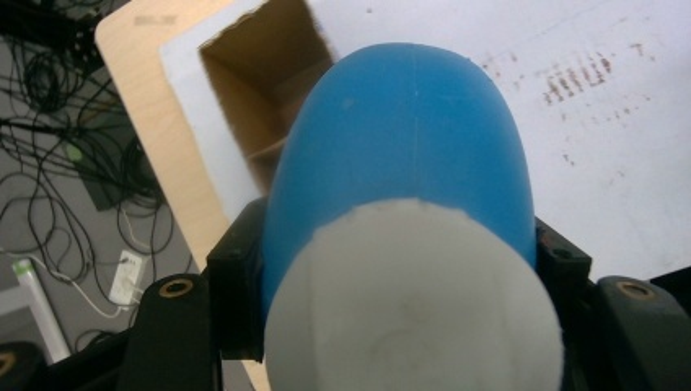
the blue bottle @ (408, 147) range from camera	6.9 centimeters
depth at the cardboard box @ (251, 90)	37.9 centimeters
measured depth of the point at (279, 62)	38.2 centimeters
